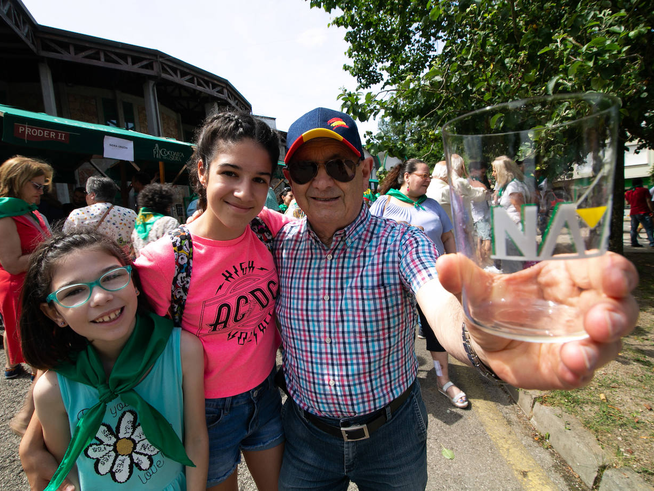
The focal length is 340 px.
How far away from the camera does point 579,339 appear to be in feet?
1.92

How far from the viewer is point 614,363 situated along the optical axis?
321cm

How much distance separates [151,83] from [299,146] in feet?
41.5

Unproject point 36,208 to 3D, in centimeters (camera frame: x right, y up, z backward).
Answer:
(-274, 34, -318)

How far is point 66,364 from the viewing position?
51.7 inches

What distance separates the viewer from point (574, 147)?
561 mm

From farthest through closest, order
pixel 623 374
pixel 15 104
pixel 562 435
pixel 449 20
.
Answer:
1. pixel 15 104
2. pixel 449 20
3. pixel 623 374
4. pixel 562 435

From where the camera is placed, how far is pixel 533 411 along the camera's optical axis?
8.90ft

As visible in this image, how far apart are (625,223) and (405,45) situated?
14954 millimetres

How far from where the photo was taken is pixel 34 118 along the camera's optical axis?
14.6ft

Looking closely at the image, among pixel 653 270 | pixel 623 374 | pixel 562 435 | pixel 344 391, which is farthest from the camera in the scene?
pixel 653 270

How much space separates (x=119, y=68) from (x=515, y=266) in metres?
13.0

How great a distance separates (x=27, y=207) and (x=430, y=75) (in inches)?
157

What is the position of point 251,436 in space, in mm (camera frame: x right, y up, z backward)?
(-351, -884, -1581)

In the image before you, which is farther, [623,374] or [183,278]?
[623,374]

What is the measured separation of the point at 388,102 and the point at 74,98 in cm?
1239

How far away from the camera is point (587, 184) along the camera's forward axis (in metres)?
0.56

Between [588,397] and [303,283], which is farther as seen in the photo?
[588,397]

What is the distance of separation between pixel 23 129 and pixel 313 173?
4.95m

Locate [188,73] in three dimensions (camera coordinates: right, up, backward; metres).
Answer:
(-5.02, 6.25, -12.34)

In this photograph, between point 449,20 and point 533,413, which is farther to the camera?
point 449,20

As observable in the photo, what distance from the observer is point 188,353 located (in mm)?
1383

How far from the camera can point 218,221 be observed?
1456 mm
